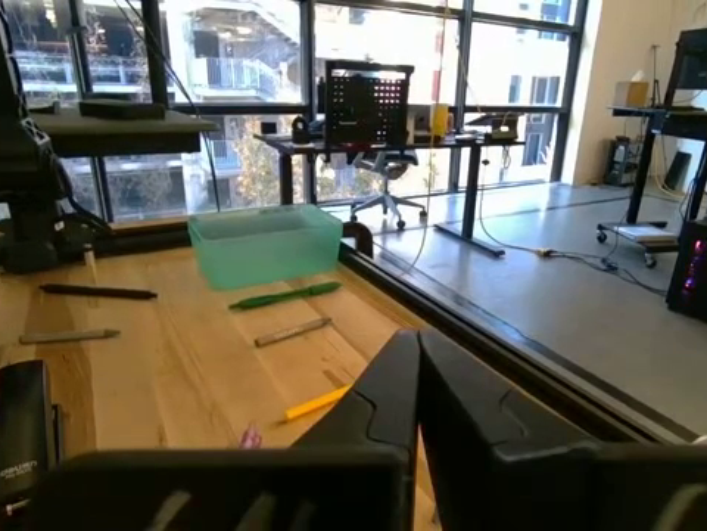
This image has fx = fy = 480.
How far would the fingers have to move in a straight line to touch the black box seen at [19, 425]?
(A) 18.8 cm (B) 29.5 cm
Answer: B
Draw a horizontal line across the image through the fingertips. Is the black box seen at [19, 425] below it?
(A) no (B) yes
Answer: B
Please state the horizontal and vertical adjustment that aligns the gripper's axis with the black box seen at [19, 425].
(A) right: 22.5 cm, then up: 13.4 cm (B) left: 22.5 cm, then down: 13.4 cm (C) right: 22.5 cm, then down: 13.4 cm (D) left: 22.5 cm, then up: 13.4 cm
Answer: B
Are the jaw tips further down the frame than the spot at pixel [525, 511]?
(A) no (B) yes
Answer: A
